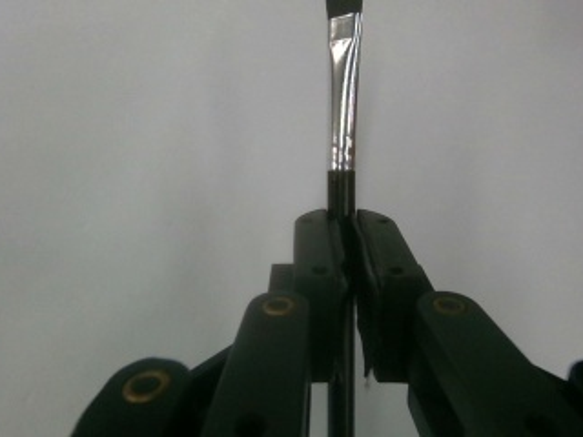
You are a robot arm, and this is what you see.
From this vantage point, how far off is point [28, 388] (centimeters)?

13.2 centimeters

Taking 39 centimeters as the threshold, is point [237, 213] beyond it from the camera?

no

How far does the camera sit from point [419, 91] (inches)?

7.6 inches

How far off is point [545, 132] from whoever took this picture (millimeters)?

194 millimeters

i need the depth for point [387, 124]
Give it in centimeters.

18.4 centimeters

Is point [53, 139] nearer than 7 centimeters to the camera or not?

no

